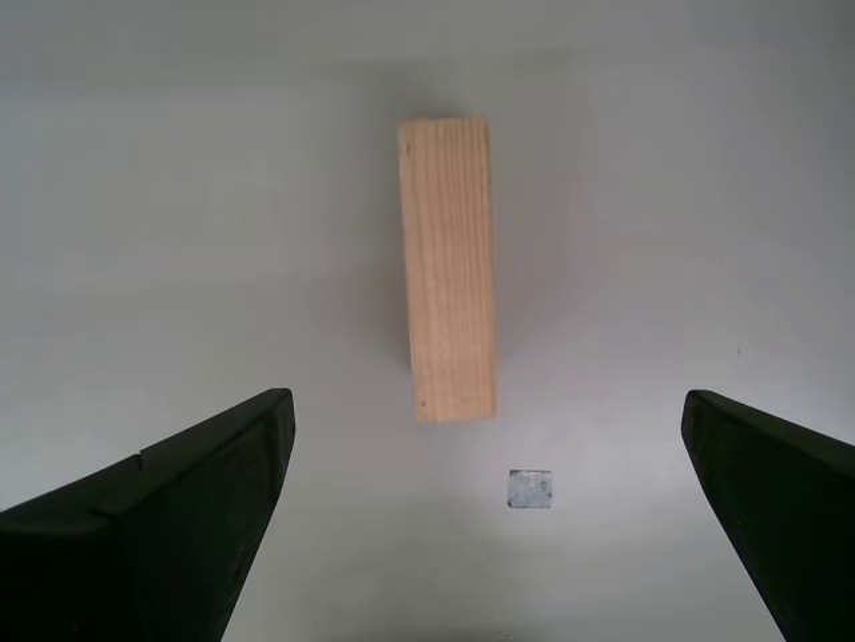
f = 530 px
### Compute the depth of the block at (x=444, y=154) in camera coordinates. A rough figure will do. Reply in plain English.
The camera sees the block at (x=444, y=154) at a depth of 20 centimetres.

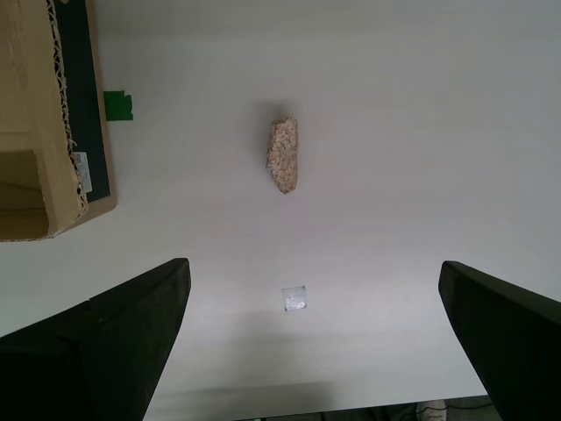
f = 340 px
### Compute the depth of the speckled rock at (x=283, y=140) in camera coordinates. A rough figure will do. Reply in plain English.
The camera sees the speckled rock at (x=283, y=140) at a depth of 29 centimetres.

